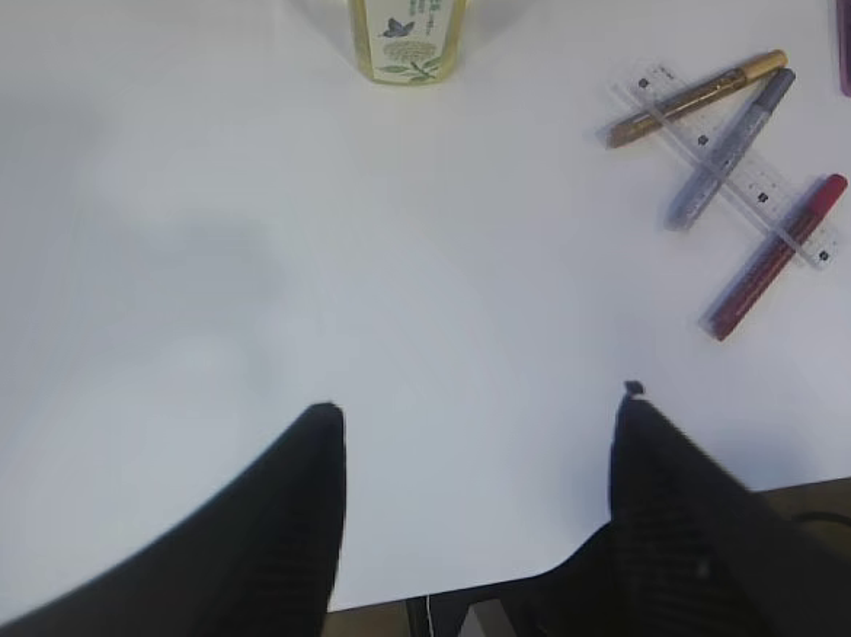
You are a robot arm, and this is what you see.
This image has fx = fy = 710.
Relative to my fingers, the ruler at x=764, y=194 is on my right.
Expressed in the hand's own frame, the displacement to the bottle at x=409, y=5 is 31 millimetres left, 65 millimetres up and 263 millimetres forward.
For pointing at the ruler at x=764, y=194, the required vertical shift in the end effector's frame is down.
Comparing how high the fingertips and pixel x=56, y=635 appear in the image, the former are higher.
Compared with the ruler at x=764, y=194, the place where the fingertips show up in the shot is lower.
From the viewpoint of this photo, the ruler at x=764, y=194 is 451 millimetres away.
